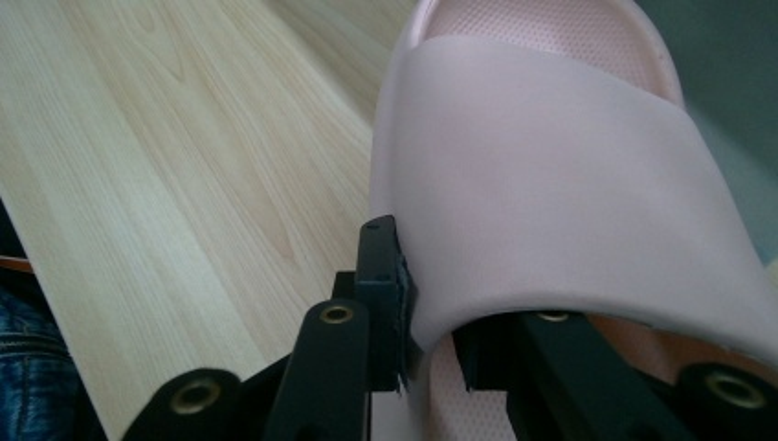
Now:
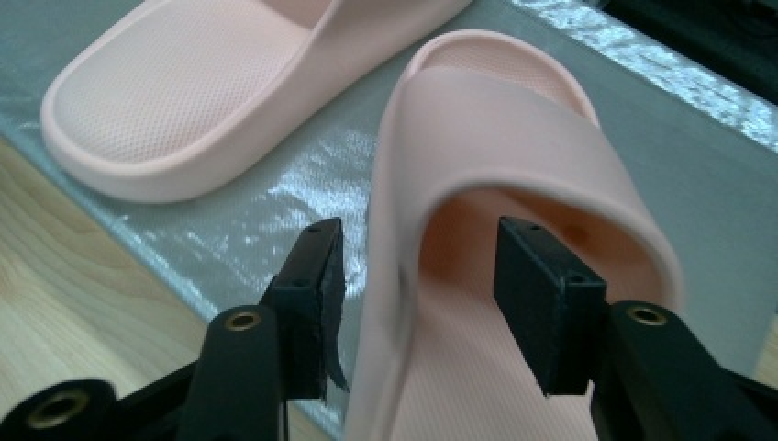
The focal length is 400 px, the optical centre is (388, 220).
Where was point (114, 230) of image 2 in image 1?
out of view
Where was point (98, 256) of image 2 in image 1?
out of view
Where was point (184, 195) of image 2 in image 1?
out of view
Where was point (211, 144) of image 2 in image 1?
out of view
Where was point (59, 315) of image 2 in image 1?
out of view
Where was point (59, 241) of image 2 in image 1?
out of view
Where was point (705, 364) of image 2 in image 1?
on the gripper
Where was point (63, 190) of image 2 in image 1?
out of view
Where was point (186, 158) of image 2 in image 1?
out of view
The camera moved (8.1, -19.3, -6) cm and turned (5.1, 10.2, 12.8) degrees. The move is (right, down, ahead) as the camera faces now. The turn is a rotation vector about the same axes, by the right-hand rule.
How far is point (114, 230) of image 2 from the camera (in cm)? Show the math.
Match in image 1: out of view, so can't triangulate
Depth ~ 16.5 cm
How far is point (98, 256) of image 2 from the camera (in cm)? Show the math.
Match in image 1: out of view, so can't triangulate
Depth ~ 35.0 cm
